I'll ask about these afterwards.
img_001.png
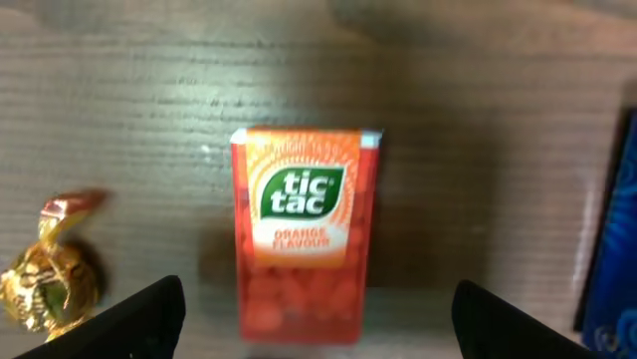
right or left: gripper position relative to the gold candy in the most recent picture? right
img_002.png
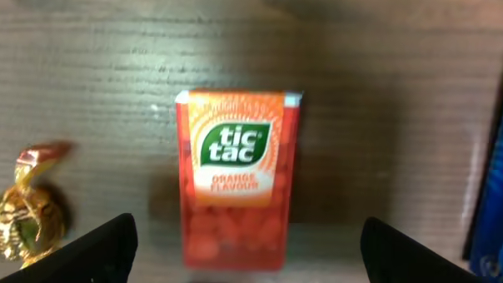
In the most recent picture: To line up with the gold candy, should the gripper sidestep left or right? left
